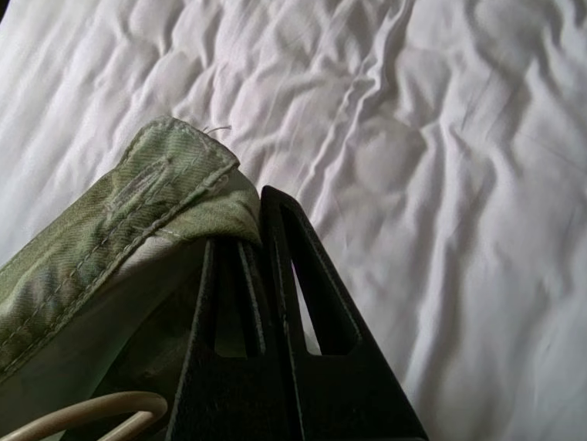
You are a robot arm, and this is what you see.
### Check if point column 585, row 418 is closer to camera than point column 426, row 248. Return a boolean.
True

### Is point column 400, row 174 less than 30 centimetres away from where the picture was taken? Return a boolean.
False

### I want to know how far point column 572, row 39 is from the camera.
39.6 centimetres.

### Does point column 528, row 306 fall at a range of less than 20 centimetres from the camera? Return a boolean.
False

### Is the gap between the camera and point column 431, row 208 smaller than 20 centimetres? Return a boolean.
False

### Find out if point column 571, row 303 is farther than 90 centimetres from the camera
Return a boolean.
False

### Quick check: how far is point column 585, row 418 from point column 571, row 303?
7.2 centimetres.

